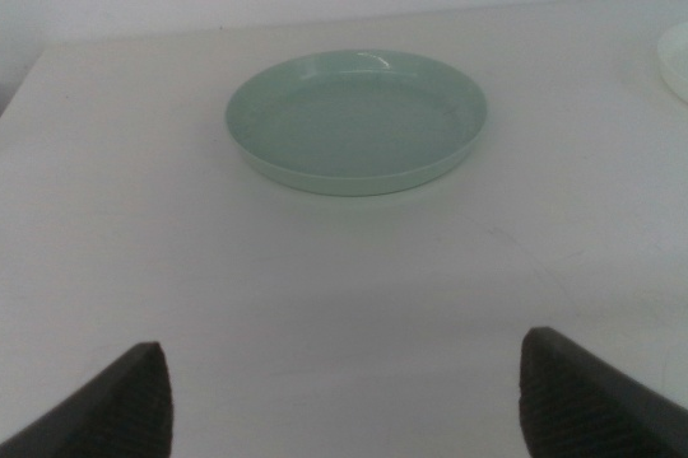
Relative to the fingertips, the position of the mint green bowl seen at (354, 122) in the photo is higher.
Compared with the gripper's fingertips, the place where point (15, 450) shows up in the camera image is lower.
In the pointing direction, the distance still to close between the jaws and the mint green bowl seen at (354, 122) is 13.0 inches.
